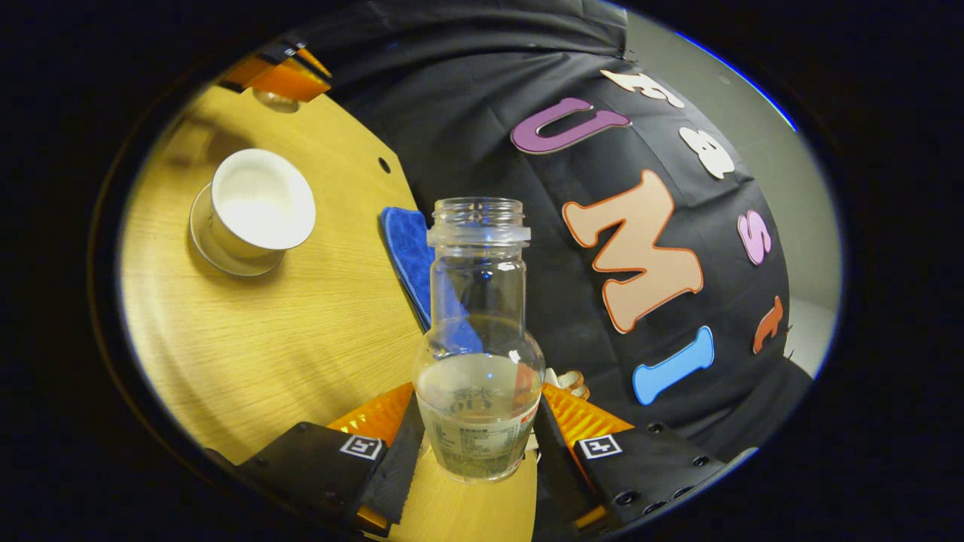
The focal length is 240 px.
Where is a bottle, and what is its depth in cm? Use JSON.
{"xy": [480, 363], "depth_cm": 9.1}
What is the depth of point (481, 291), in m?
0.091
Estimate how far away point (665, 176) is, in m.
0.505
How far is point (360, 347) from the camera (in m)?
0.237
